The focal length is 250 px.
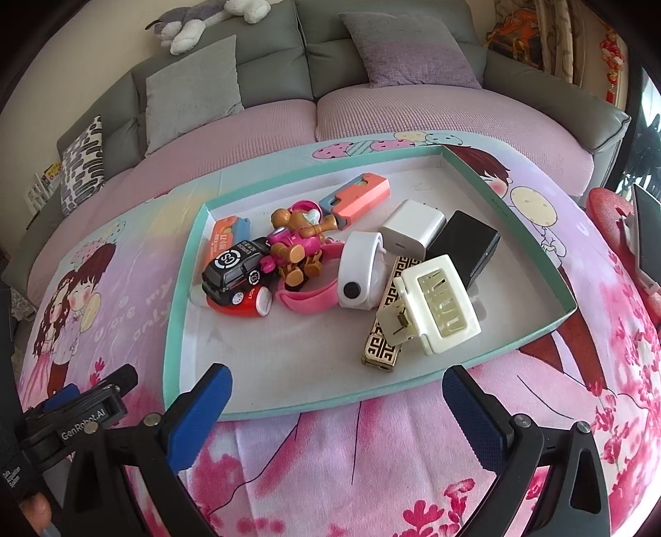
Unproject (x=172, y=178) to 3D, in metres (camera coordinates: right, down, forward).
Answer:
(-0.358, -0.250, 0.434)

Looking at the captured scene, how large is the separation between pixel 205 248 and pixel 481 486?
315 millimetres

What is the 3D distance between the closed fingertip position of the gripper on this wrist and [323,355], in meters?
0.040

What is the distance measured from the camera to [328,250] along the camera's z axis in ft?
0.629

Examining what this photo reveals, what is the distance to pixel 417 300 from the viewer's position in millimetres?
135

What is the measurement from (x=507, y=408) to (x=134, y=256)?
45.0 cm

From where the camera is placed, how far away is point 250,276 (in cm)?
17.4

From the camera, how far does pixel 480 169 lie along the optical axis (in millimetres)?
251

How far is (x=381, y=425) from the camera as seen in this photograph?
0.137 meters

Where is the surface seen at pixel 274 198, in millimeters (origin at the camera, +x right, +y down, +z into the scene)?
(-69, -106, 272)

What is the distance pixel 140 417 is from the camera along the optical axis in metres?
0.154

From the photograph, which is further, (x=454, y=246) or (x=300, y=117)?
(x=300, y=117)

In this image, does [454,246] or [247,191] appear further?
[247,191]

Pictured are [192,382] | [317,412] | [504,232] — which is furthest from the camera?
[504,232]

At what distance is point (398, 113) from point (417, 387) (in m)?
0.510

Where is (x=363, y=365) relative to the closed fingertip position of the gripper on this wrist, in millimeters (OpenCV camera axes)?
(17, 11, 29)

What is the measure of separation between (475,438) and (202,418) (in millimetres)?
100

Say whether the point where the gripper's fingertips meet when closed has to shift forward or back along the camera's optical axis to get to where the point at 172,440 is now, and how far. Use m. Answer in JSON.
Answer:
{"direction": "back", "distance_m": 0.074}

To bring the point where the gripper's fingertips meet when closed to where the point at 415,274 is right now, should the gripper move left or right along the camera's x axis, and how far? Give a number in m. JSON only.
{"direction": "right", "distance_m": 0.044}

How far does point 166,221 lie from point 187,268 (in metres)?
0.172

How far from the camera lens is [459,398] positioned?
0.087 metres

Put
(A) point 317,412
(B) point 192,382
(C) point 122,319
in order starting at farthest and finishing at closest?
1. (C) point 122,319
2. (B) point 192,382
3. (A) point 317,412

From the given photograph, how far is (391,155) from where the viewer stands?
0.253 meters

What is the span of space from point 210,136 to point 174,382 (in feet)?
2.161

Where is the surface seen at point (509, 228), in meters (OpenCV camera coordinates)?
(0.154, -0.056, 0.182)

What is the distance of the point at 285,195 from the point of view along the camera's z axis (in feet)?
0.889
